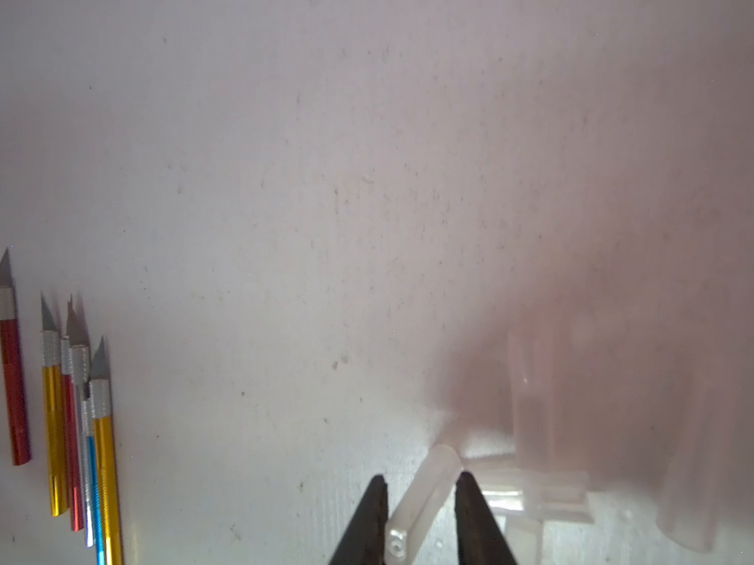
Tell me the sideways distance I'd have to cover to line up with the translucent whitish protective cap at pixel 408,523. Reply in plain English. Roughly 0.005 m left for the translucent whitish protective cap at pixel 408,523.
